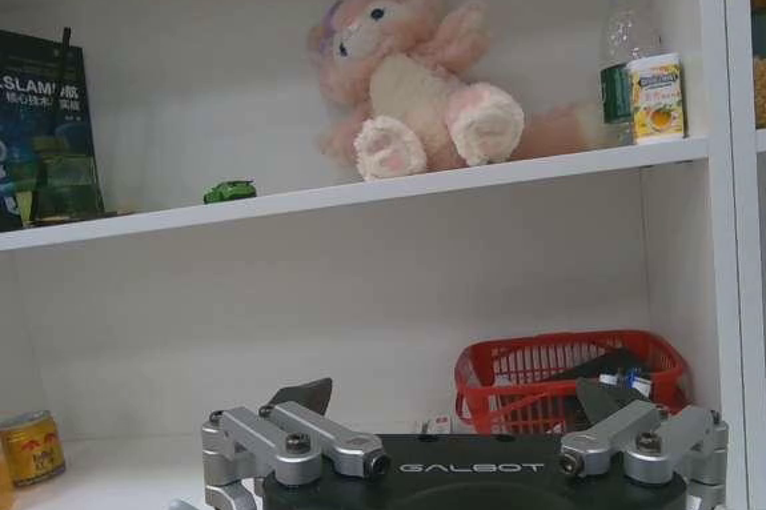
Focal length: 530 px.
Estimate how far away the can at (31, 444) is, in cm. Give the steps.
Physical span ≈ 9.6 cm
Edges: (22, 414), (43, 480)
Span in the image = √((43 − 22)² + (480 − 414)²) = 69 px
Distance = focal length × physical span ÷ span in the image = 530 × 9.6 ÷ 69 = 73.7 cm
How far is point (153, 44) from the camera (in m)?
0.74
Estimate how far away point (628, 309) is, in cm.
70.3
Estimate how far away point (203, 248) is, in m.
0.78
